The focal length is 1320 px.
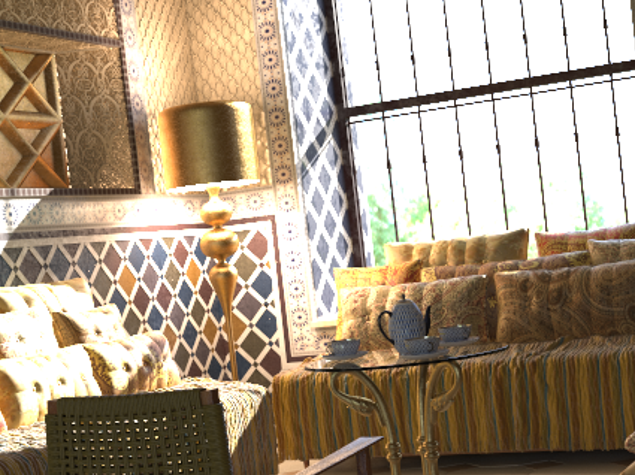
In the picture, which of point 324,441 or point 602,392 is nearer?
point 602,392

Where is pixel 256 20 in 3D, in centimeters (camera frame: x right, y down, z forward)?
(-51, -179, 1095)

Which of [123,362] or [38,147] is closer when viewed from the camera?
[123,362]

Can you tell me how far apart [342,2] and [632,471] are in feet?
19.6

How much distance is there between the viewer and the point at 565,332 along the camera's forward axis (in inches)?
360

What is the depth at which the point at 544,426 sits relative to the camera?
865 centimetres

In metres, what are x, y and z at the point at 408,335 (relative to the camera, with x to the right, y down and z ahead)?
(0.48, 0.52, 7.00)

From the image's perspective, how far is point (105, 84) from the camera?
10.1m

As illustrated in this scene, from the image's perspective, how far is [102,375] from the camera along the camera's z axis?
326 inches

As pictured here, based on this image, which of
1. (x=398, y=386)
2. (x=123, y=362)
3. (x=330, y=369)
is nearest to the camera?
(x=330, y=369)

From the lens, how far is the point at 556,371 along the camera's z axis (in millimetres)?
8623

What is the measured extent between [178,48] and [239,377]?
280cm

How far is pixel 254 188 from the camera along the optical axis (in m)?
11.0

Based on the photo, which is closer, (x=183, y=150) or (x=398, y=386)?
(x=398, y=386)

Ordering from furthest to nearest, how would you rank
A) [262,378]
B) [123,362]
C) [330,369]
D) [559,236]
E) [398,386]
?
[262,378], [559,236], [398,386], [123,362], [330,369]

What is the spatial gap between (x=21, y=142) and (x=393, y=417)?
3275mm

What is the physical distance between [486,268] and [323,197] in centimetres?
204

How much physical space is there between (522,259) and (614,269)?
96 centimetres

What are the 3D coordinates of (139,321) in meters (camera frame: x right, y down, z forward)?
(-1.36, 0.65, 10.05)

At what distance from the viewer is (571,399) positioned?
8.59 meters

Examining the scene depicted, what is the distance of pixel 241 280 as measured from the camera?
11101 millimetres

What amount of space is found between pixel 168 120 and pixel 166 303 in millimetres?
1470

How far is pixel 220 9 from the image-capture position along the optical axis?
1109 cm
